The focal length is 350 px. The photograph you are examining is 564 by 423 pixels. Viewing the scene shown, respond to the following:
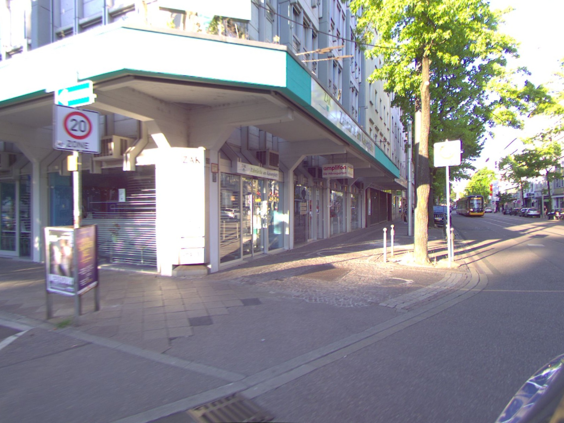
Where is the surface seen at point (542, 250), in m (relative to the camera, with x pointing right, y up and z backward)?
(8.84, -1.28, -12.64)

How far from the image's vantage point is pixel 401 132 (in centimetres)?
4819

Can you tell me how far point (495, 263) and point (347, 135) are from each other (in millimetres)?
5280

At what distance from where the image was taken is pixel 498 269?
30.2 ft

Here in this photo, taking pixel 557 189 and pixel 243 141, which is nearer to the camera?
pixel 243 141

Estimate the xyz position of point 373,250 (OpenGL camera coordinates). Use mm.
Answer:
(3044, -1237, -11955)

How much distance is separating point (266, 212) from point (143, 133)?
5207 millimetres

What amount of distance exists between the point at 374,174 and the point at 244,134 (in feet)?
39.2

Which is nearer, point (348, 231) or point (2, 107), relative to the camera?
point (2, 107)

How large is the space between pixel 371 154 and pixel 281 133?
485 centimetres

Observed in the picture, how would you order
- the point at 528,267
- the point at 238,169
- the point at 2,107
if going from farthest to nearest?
the point at 528,267, the point at 238,169, the point at 2,107

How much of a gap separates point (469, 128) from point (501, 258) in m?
16.5

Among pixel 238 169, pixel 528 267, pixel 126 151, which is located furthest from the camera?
pixel 528 267

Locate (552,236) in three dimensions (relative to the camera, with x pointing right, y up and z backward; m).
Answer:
(13.27, -1.17, -18.29)

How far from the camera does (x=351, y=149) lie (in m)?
12.5

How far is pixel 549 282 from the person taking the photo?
24.5 ft

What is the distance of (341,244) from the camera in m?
13.4

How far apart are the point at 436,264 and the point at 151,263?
7.42m

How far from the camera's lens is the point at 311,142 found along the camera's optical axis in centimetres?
1154

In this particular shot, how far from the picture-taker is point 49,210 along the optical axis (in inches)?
368

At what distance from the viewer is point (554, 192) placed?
215 ft

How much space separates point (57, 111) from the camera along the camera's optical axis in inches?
179

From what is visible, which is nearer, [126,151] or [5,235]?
[126,151]
